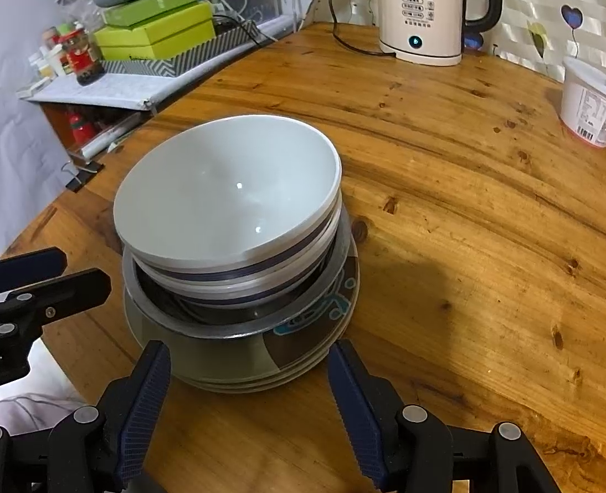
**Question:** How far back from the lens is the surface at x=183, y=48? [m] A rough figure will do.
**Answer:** Approximately 0.53 m.

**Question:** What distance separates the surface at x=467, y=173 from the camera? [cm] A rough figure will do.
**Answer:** Roughly 29 cm.

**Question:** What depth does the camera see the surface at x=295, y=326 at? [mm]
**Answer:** Close to 175 mm.

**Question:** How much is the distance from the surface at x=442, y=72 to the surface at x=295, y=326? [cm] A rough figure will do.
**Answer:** Somewhere around 46 cm.

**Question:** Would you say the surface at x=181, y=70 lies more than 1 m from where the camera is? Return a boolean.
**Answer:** false

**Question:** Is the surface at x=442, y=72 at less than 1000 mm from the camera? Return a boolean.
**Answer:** true

